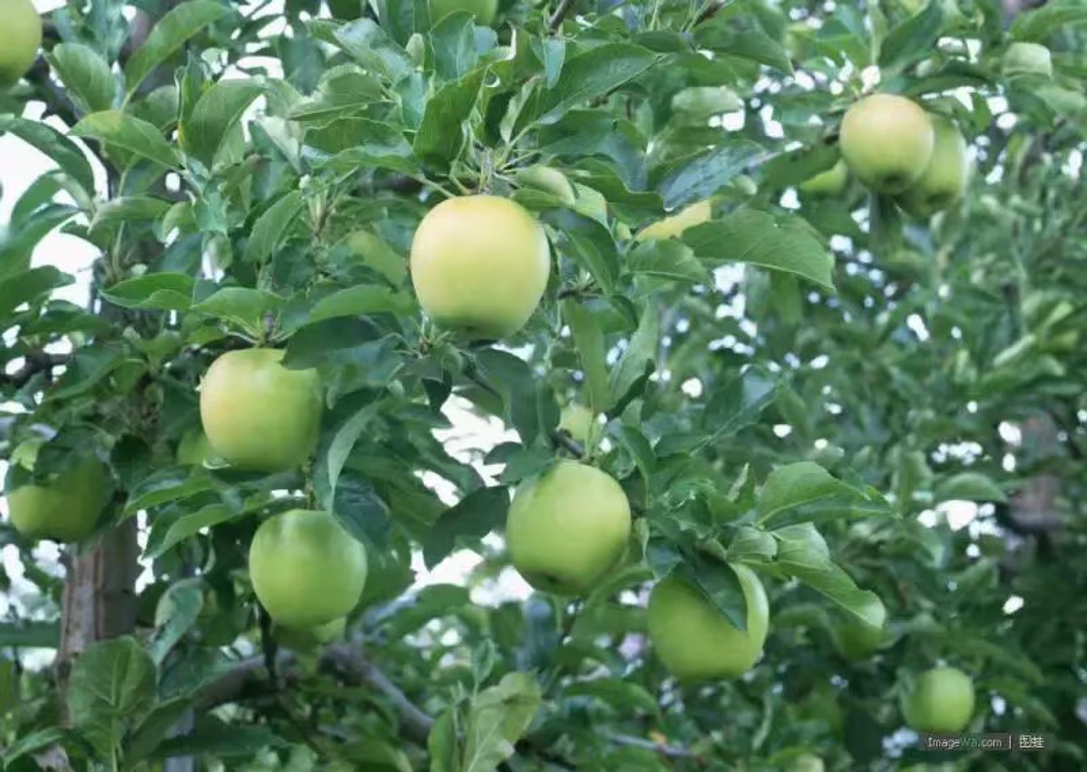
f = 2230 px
| the green apple at <480, 265> width across | 0.08 m |
| max dimension of the green leaf at <764, 245> | 0.09 m |
